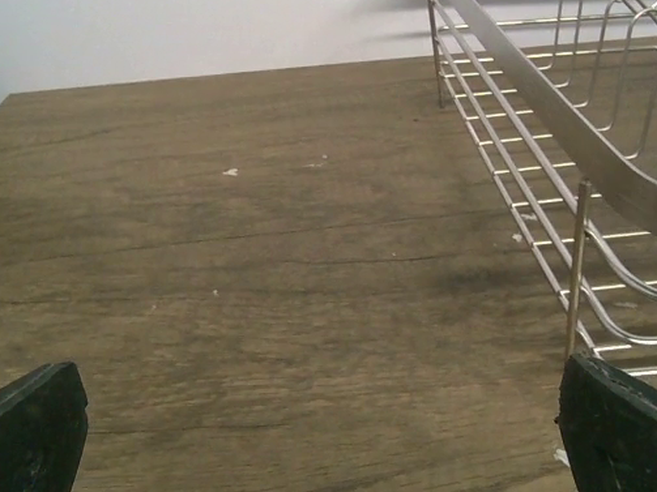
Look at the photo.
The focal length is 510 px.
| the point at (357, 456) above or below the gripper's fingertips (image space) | below |
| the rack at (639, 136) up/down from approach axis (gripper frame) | down 2.8 centimetres |
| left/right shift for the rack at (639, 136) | right 21.5 centimetres |
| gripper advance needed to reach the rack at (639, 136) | 25.6 centimetres |
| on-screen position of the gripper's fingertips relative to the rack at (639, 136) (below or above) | below |
